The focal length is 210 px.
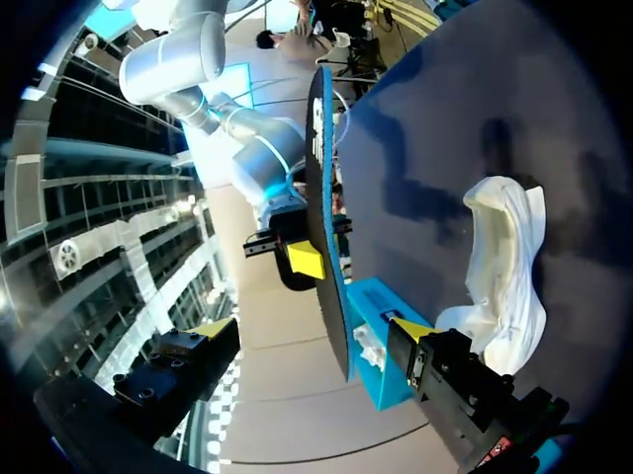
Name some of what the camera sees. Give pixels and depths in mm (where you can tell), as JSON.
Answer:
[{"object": "insole", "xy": [326, 248], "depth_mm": 133}, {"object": "shoe", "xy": [503, 267]}]

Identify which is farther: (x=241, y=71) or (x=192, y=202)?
(x=192, y=202)

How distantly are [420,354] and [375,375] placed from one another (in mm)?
721

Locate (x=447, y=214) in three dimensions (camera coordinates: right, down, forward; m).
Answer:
(0.258, -0.053, 0.345)

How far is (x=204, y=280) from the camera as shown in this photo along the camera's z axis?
6.32 metres

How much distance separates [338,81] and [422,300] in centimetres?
216.6

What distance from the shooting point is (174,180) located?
17.505 feet

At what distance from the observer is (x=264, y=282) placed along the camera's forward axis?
105.28 inches

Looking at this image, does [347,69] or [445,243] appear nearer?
[445,243]

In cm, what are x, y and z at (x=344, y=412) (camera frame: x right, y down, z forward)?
(26.3, 148.6, 136.5)

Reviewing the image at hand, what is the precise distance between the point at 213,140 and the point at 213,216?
0.94 m

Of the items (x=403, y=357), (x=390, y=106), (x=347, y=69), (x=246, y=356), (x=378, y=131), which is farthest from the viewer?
(x=246, y=356)

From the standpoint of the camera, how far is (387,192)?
57.2 centimetres

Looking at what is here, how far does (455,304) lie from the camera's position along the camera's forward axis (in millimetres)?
344

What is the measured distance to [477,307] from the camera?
186 millimetres

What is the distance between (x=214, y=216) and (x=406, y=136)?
2236 millimetres

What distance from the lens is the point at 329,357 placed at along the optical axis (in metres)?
2.04

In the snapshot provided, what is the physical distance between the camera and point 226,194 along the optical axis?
208.7 centimetres
